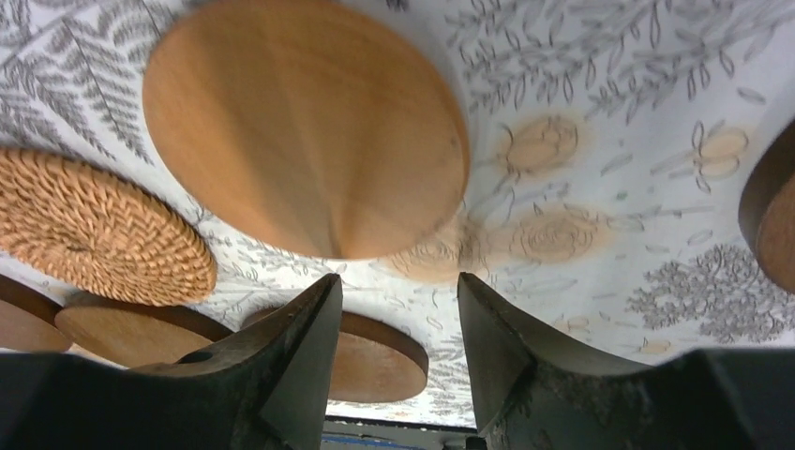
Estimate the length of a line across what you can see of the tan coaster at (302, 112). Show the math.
Physical size ≈ 8.7 cm
Opposite edges: (149, 129), (464, 129)
Apparent size = 464 − 149 = 315 px
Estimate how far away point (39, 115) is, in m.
0.122
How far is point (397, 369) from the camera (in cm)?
21.4
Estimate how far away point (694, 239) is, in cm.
12.8
